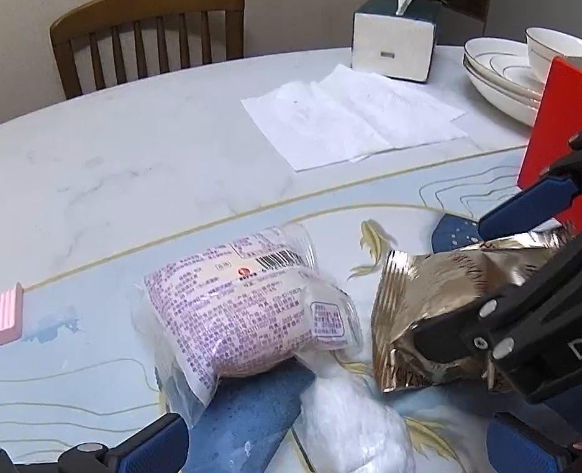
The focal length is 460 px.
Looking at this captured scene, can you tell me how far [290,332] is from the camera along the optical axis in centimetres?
18.6

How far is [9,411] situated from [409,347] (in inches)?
7.56

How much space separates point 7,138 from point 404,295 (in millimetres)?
438

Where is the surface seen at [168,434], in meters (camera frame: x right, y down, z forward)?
(-0.037, 0.057, 0.125)

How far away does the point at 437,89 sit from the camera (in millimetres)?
468

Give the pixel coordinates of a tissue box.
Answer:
(394, 37)

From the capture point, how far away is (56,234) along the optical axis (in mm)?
291

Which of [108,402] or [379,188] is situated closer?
[108,402]

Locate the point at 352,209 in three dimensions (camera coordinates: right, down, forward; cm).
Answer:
(3.9, -1.8, 29.9)

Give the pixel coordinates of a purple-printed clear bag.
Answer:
(244, 315)

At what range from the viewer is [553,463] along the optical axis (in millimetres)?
85

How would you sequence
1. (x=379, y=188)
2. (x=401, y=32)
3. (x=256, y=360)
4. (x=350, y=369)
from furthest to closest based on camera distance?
(x=401, y=32)
(x=379, y=188)
(x=350, y=369)
(x=256, y=360)

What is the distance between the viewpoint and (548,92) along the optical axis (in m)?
0.272

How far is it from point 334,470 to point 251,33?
1.178m

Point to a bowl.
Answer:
(548, 47)

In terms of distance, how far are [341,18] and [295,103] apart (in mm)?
948

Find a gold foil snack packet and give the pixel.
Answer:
(442,296)

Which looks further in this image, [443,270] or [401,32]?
[401,32]

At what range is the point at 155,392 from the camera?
0.197 metres

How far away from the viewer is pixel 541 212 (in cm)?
19.3

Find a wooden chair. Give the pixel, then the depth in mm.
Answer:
(147, 3), 941 mm

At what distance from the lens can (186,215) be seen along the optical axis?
11.75 inches

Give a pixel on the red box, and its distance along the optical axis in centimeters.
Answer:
[580, 102], 24.9 centimeters
